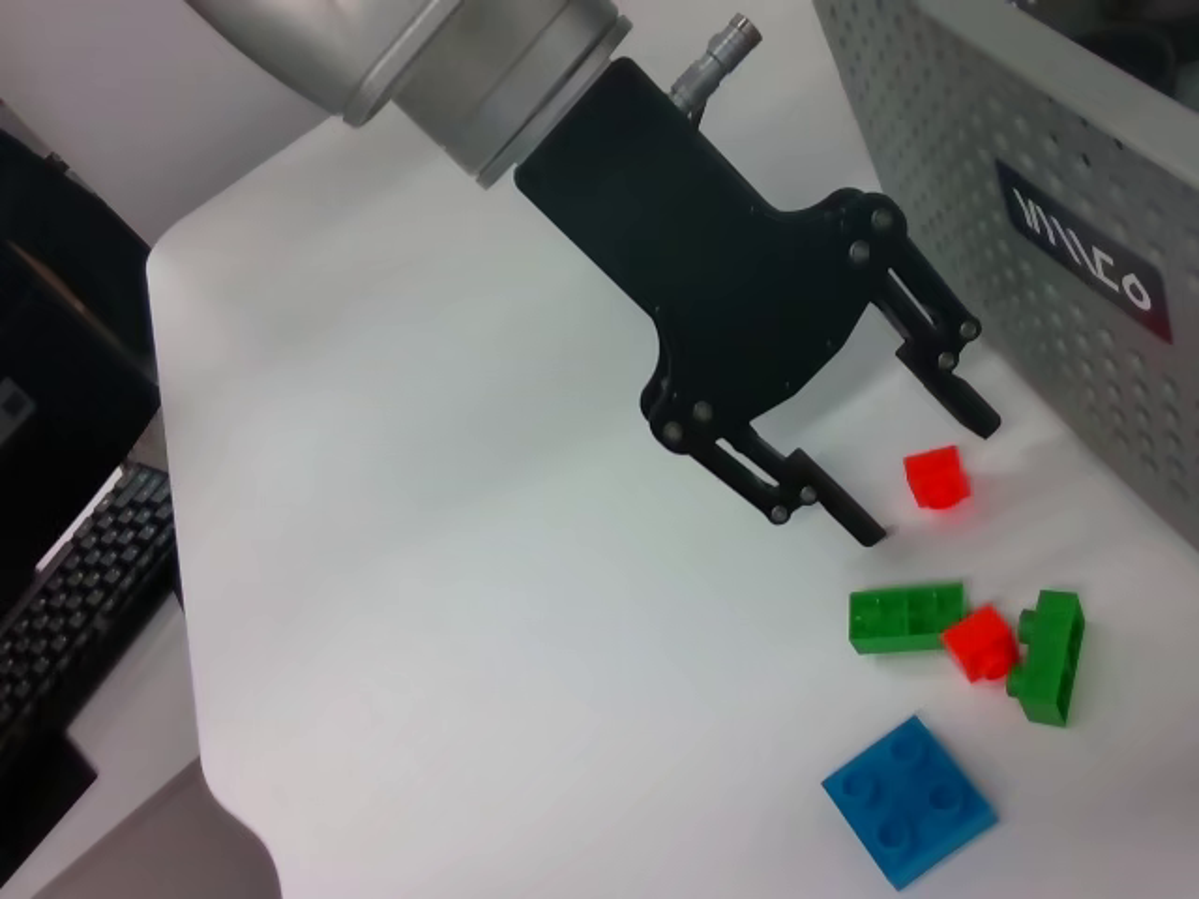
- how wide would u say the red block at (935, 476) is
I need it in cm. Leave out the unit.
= 1.6
